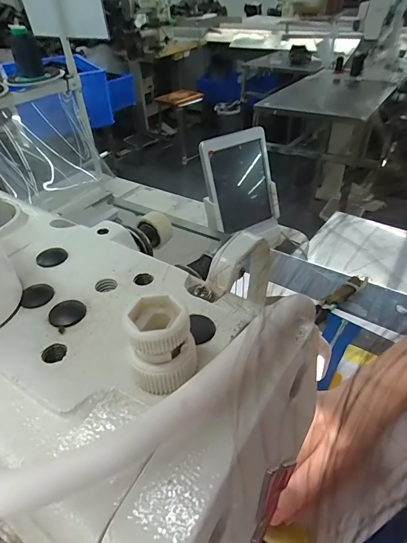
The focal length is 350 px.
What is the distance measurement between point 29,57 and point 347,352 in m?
0.816

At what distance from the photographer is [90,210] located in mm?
736

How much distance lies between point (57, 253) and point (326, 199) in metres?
2.526

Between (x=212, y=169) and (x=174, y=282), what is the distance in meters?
0.581

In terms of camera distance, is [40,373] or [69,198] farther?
[69,198]

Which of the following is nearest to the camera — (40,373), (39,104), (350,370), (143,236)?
(40,373)

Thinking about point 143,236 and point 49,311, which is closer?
point 49,311

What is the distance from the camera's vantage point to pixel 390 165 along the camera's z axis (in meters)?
2.549

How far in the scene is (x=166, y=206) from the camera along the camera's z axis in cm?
96.9

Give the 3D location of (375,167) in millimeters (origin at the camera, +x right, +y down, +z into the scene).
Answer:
(1223, -739, 2523)

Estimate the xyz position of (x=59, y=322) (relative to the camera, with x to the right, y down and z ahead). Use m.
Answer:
(-0.048, 0.017, 0.119)

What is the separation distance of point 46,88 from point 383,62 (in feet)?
5.396

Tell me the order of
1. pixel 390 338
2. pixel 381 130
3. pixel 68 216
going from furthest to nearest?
pixel 381 130 > pixel 68 216 > pixel 390 338

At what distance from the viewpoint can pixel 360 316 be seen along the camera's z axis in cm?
46.3

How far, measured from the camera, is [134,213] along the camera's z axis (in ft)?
2.338

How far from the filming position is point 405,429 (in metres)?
0.365

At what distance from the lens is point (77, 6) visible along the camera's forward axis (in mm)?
753

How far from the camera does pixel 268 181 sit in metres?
0.730

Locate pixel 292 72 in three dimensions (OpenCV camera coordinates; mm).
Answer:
(624, -1403, 2493)

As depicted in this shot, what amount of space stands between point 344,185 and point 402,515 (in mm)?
2373

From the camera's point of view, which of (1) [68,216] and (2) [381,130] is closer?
(1) [68,216]

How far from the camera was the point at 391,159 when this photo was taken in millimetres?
2522

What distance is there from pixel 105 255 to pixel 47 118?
825 millimetres
